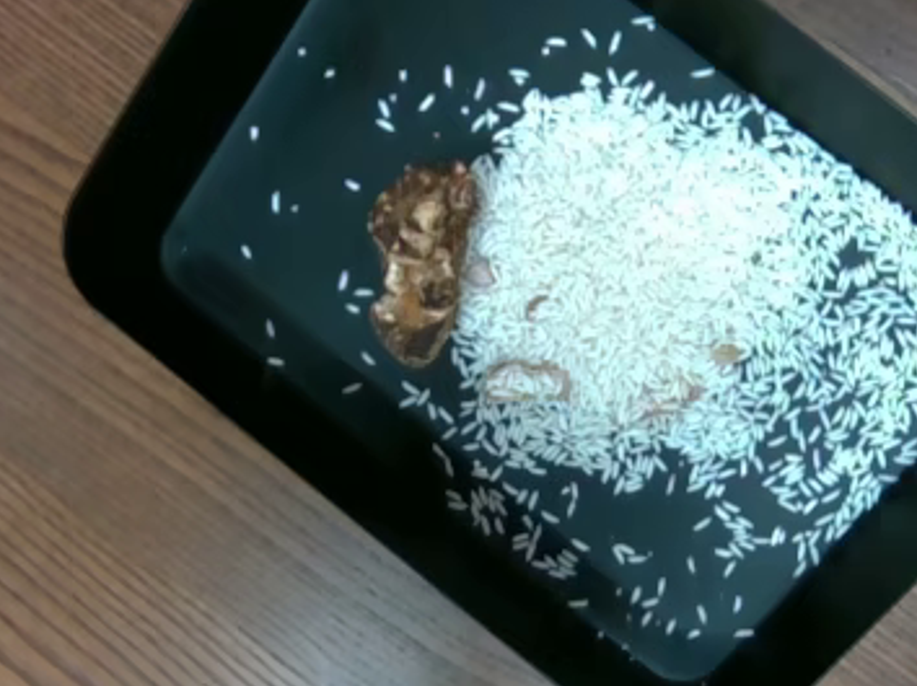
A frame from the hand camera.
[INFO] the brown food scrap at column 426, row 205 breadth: 1 inch
